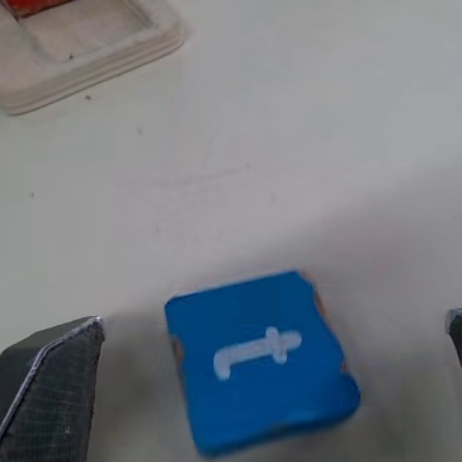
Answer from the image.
How much is the width of the blue block at (259, 354)?
31 mm
What is the distance between the camera and the blue block at (259, 354)?
95 mm
